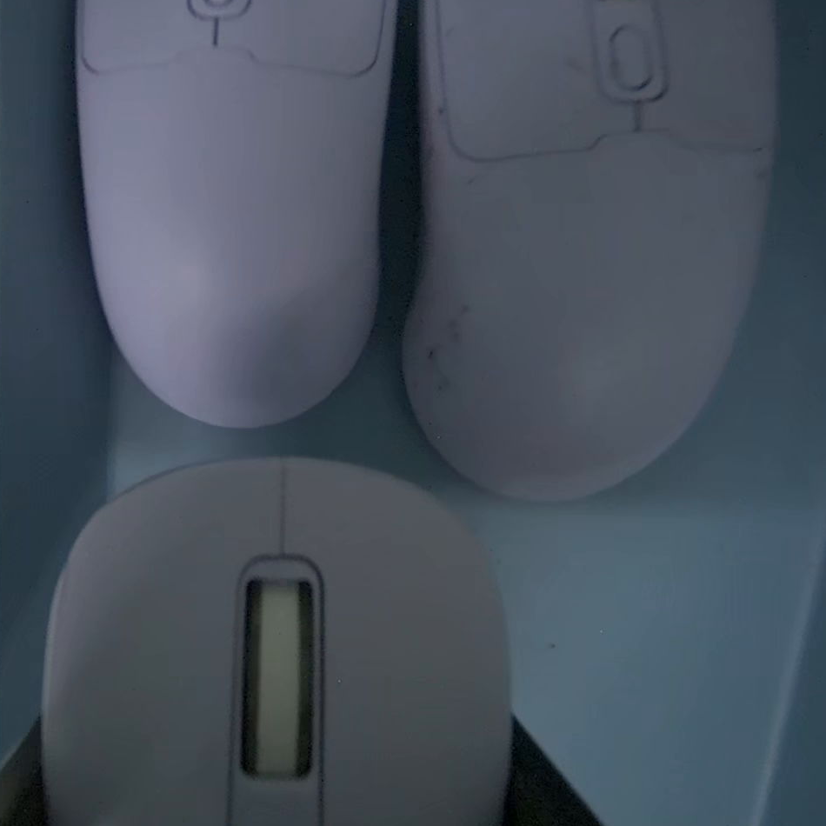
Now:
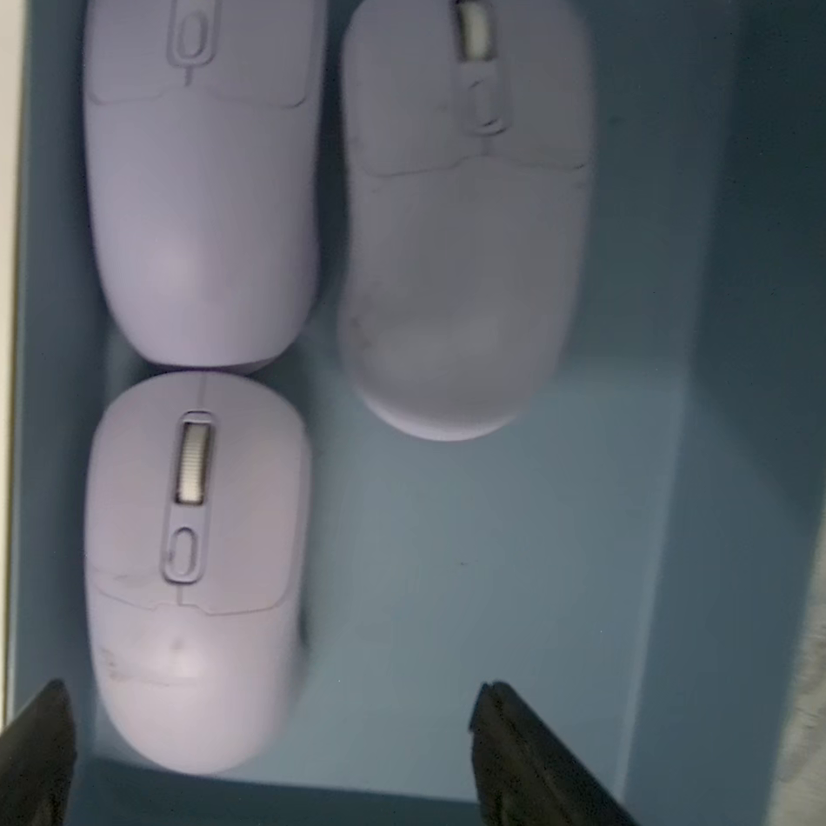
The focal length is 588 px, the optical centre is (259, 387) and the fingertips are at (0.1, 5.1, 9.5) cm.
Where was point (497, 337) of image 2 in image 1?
[636, 376]
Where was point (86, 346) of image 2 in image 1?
[85, 369]
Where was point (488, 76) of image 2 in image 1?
[636, 19]
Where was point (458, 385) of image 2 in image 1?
[575, 434]
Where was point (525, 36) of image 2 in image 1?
out of view
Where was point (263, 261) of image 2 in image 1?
[316, 282]
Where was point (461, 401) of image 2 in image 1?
[576, 454]
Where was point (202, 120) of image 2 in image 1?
[233, 93]
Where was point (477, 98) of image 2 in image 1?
[622, 50]
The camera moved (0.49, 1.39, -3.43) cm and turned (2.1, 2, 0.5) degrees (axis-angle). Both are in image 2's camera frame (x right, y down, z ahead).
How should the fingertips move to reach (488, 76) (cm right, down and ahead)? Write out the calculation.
In image 1: (636, 19)
Lens distortion: small
Without the rotation = (636, 19) rotated by (-2.1, -2, -0.5) degrees = (597, 53)
Disparity in x = 597 - 488 = 109 px
Pixels from centre = 597 - 259 = 338 px
Depth = (focal length * move right - pixels from centre * move ahead) / disparity = (588 * 0.49 - 338 * (-3.43)) / 109 = (288.12 - (-1159.34)) / 109 = 1447.46 / 109 = 13.3 cm
Right of the camera: about 5.2 cm
Down from the camera: about -6.6 cm
Offset = (right, down, depth) - fingertips = (5.2, -6.6, 13.3) - (0.1, 5.1, 9.5) = (5.1, -11.7, 3.8) cm
Would closing now pinch that exact spot? no
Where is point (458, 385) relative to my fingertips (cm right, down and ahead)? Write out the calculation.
In image 1: (575, 434)
Lens distortion: small
Without the rotation = (575, 434) rotated by (-2.1, -2, -0.5) degrees = (551, 452)
Disparity in x = 551 - 458 = 93 px
Pixels from centre = 551 - 259 = 292 px
Depth = (focal length * move right - pixels from centre * move ahead) / disparity = (588 * 0.49 - 292 * (-3.43)) / 93 = (288.12 - (-1001.56)) / 93 = 1289.68 / 93 = 13.9 cm
Right of the camera = (x - centre x) * depth / focal length = (458 - 259) * 13.9 / 588 = 4.7 cm
Down from the camera = (y - centre y) * depth / focal length = (385 - 387) * 13.9 / 588 = 0.0 cm
Offset = (right, down, depth) - fingertips = (4.7, 0.0, 13.9) - (0.1, 5.1, 9.5) = (4.6, -5.1, 4.4) cm
Would closing now pinch that exact spot? no
